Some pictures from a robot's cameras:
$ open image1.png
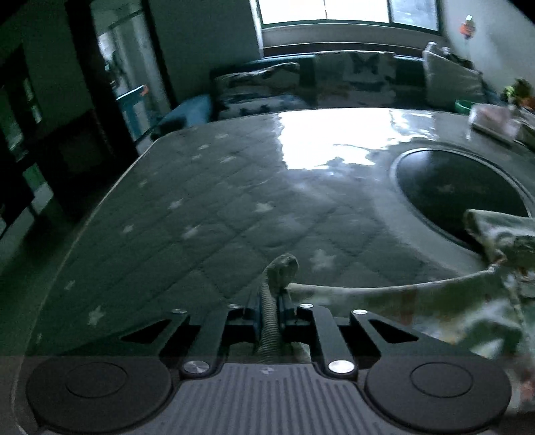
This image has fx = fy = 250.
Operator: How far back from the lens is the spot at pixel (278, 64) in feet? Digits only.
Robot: 4.7
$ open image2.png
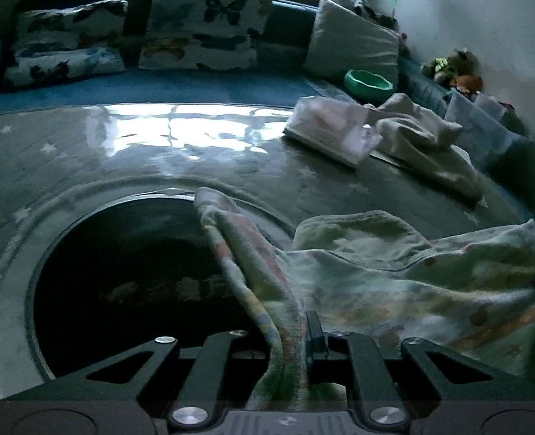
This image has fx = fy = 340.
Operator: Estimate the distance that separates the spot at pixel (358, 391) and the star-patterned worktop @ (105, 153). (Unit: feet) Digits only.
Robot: 1.3
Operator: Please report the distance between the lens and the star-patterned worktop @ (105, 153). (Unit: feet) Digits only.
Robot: 1.2
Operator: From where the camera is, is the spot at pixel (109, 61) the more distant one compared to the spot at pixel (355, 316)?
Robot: yes
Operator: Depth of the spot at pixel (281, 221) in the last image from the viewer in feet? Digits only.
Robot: 1.2
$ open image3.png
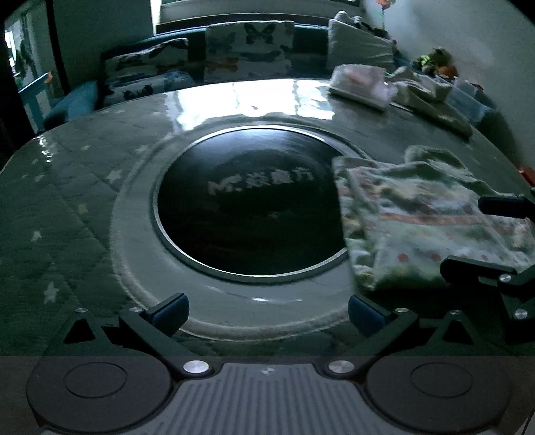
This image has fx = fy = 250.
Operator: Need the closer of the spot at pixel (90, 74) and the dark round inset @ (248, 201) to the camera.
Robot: dark round inset @ (248, 201)
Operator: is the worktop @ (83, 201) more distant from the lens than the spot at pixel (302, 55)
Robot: no
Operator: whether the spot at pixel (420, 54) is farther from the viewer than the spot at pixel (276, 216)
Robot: yes
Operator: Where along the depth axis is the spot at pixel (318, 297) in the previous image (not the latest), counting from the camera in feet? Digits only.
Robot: 0.6
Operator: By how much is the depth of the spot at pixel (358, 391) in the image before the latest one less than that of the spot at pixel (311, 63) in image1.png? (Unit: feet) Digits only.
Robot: 4.5
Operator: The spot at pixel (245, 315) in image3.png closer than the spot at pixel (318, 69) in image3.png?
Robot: yes
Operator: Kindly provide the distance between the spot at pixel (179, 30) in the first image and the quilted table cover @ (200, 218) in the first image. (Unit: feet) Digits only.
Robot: 6.4
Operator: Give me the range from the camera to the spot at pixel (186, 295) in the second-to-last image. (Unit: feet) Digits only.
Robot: 0.9
